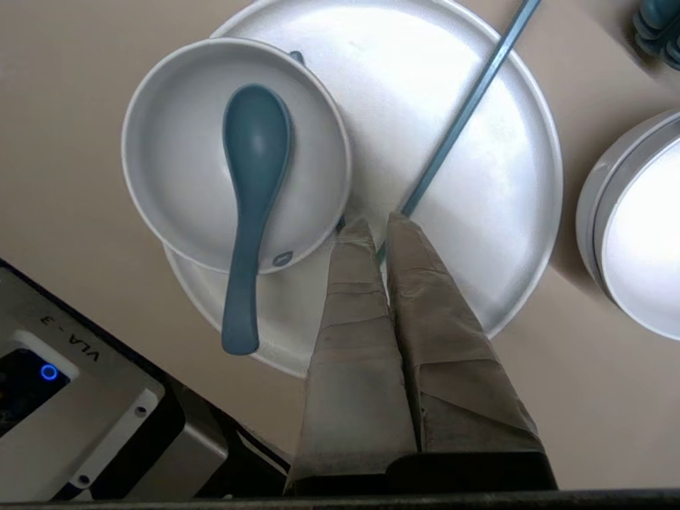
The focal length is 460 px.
1. Which is the more faraway one, the spot at pixel (654,445) or the spot at pixel (176,224)?
the spot at pixel (654,445)
2. I want to know how far the spot at pixel (299,377) is from the camera.
about 332 millimeters
3. Quick one: depth of the spot at pixel (157,338)?
about 338 millimeters
